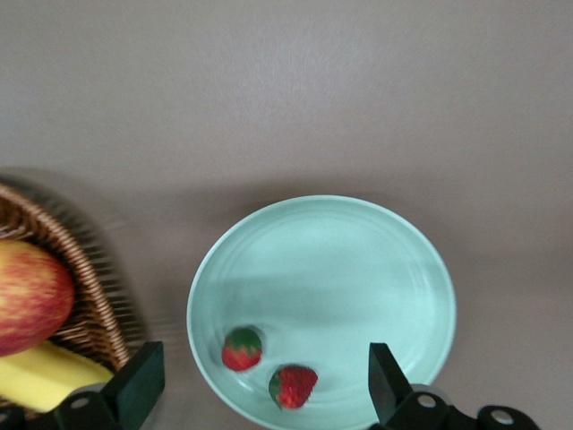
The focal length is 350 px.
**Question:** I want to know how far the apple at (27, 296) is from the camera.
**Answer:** 20.9 cm

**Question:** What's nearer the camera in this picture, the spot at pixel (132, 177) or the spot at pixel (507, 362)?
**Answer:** the spot at pixel (132, 177)

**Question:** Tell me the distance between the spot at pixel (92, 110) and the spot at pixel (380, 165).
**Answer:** 20.9 cm

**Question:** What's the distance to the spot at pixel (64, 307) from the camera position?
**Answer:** 23.2 cm

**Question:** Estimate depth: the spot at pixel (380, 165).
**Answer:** 25.4 cm

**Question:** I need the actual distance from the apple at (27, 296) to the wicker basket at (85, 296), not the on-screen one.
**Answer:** 4.7 cm

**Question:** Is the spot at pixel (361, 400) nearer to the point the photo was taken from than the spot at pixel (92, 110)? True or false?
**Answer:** false

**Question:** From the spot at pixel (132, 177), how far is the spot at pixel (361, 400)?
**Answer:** 25.5 cm

